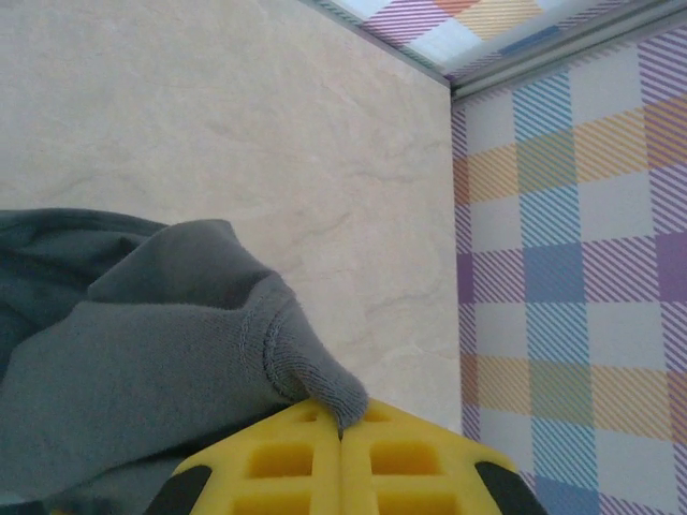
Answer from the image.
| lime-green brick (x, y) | Not found. |
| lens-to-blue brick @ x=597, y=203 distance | No blue brick in this image. |
| the spot at x=391, y=32 camera depth | 60cm. |
